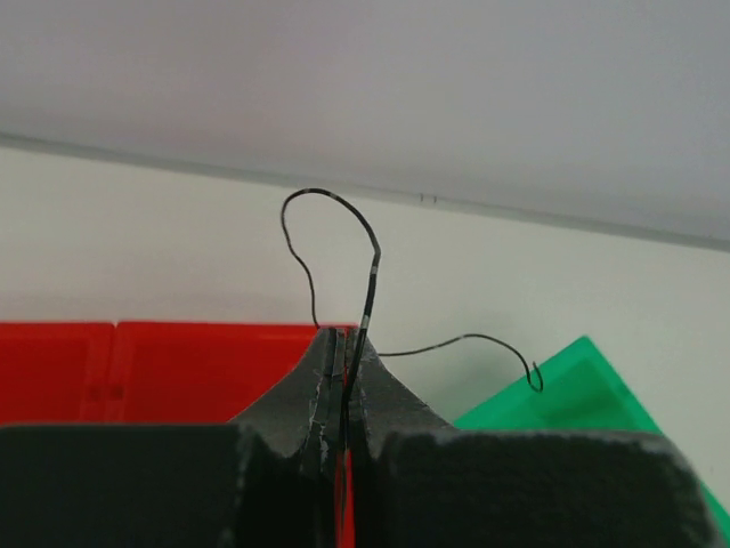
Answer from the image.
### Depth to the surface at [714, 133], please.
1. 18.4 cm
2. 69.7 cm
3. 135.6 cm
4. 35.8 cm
4

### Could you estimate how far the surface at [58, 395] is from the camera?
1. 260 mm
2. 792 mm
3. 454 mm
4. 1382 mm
1

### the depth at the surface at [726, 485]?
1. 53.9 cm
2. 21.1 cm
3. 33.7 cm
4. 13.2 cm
3

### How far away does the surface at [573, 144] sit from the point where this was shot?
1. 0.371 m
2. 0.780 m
1

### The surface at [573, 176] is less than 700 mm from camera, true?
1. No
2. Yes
2

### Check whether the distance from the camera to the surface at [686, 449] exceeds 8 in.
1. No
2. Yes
2

